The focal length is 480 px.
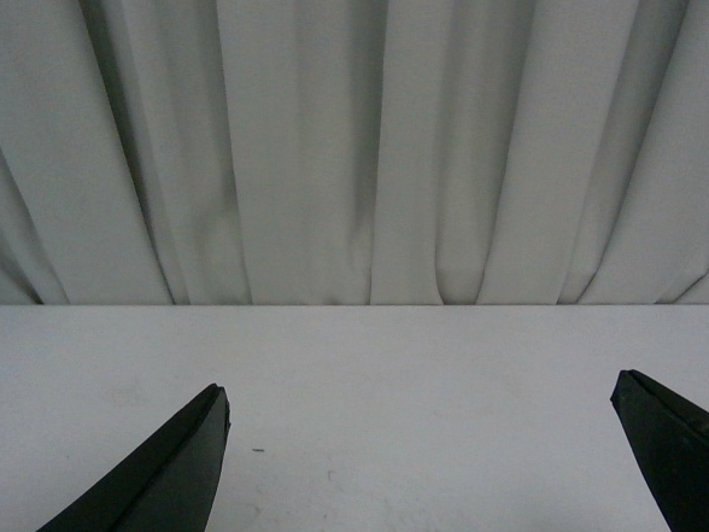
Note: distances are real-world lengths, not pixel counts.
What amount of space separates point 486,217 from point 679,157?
186 millimetres

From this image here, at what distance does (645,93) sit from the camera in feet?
1.44

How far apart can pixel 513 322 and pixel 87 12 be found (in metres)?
0.53

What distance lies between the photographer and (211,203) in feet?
1.70

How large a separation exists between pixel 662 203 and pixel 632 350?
6.21 inches

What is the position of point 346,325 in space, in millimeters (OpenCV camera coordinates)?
(-9, 69, 557)

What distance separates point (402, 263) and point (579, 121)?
0.740 ft

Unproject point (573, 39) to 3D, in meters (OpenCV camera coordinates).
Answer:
(0.181, -0.188, 0.397)

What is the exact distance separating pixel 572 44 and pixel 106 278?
0.55 metres

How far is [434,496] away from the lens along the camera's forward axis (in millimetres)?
362

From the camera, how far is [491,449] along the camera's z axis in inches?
15.73

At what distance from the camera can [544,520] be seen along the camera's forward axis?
34.2 centimetres

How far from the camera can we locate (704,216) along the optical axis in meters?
0.48

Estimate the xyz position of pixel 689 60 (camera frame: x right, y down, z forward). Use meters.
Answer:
(0.284, -0.174, 0.404)

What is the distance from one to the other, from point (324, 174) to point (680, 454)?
43.3 centimetres

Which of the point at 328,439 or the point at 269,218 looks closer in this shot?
the point at 328,439

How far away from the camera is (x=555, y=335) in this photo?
0.53 metres

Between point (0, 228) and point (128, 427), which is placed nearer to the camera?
point (128, 427)

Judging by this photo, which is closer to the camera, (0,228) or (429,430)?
(429,430)

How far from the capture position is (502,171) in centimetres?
48.7

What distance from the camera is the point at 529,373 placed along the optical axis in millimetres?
481
